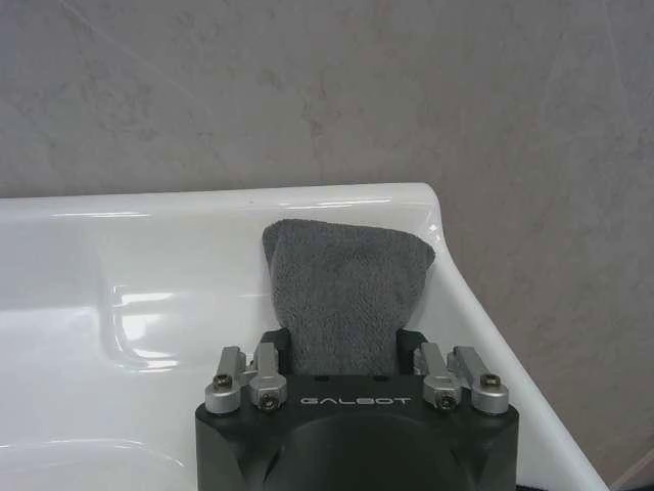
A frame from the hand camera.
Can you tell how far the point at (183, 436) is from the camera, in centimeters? 19.7
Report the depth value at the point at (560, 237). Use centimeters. 34.7
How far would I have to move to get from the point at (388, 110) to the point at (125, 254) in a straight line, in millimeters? 184
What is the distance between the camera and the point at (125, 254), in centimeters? 23.7
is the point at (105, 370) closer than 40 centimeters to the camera Yes
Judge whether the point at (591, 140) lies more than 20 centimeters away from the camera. Yes
